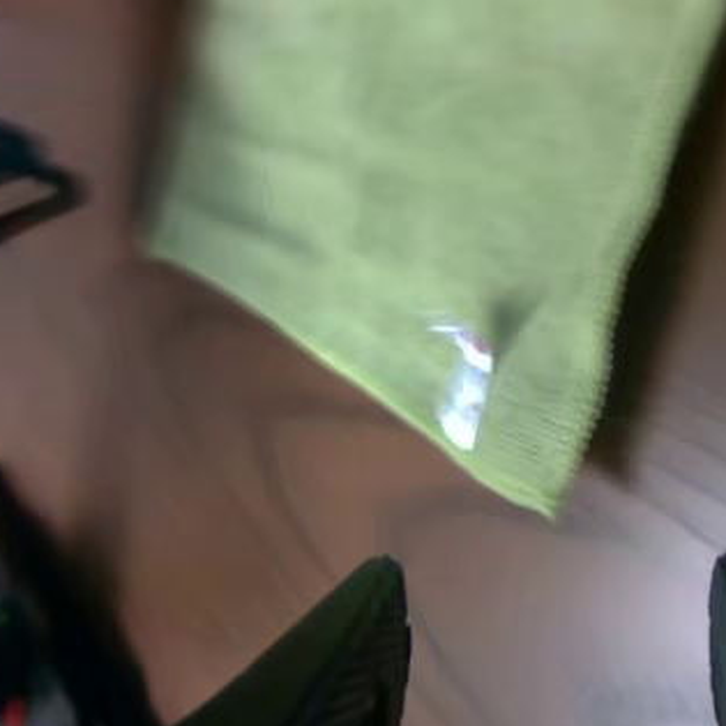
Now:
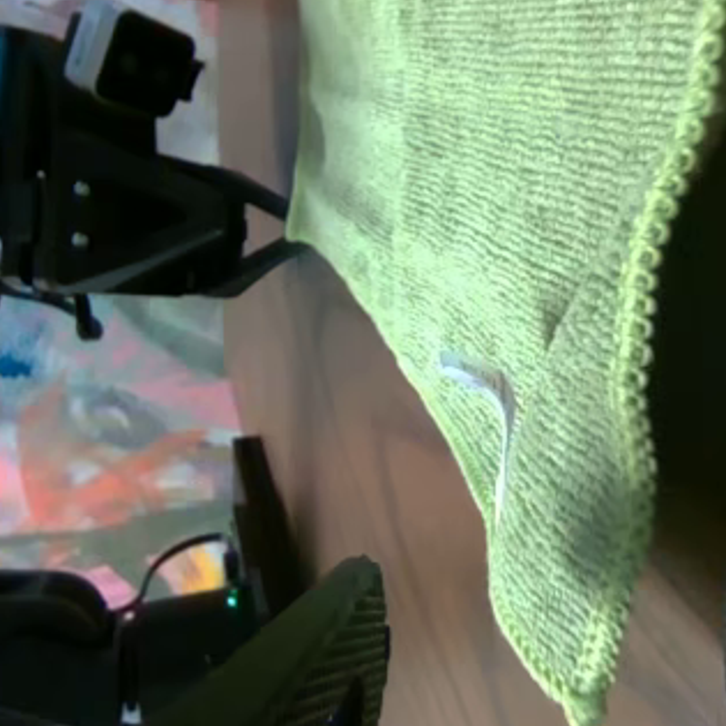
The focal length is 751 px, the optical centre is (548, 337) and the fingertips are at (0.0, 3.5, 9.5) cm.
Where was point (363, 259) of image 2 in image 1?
[275, 276]
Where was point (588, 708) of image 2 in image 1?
[555, 501]
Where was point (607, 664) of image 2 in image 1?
[568, 479]
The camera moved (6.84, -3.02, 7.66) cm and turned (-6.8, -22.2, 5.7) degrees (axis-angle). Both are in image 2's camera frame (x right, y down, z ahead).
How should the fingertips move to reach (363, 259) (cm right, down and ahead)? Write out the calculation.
Same point in image 1: (275, 276)
Lens distortion: small
Without the rotation = (275, 276) rotated by (6.8, 22.2, -5.7) degrees = (567, 203)
Disparity in x = 567 - 363 = 204 px
Pixels from centre = 567 - 548 = 19 px
Depth = (focal length * move right - pixels from centre * move ahead) / disparity = (751 * 6.84 - 19 * 7.66) / 204 = (5136.84 - 145.54) / 204 = 4991.3 / 204 = 24.5 cm
Right of the camera = (x - centre x) * depth / focal length = (363 - 548) * 24.5 / 751 = -6.0 cm
Down from the camera = (y - centre y) * depth / focal length = (259 - 337) * 24.5 / 751 = -2.5 cm
Offset = (right, down, depth) - fingertips = (-6.0, -2.5, 24.5) - (0.0, 3.5, 9.5) = (-6.0, -6.0, 15.0) cm
Would closing now pinch that exact spot? no
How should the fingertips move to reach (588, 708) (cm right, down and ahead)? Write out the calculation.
Same point in image 1: (555, 501)
Lens distortion: small
Without the rotation = (555, 501) rotated by (6.8, 22.2, -5.7) degrees = (873, 402)
Disparity in y = 402 - 708 = -306 px
Pixels from centre = 402 - 337 = 65 px
Depth = (focal length * move down - pixels from centre * move ahead) / disparity = (751 * (-3.02) - 65 * 7.66) / (-306) = (-2268.02 - 497.9) / (-306) = -2765.92 / (-306) = 9.0 cm
Right of the camera = (x - centre x) * depth / focal length = (588 - 548) * 9.0 / 751 = 0.5 cm
Down from the camera = (y - centre y) * depth / focal length = (708 - 337) * 9.0 / 751 = 4.4 cm
Offset = (right, down, depth) - fingertips = (0.5, 4.4, 9.0) - (0.0, 3.5, 9.5) = (0.5, 0.9, -0.5) cm
Would closing now pinch that exact spot? yes
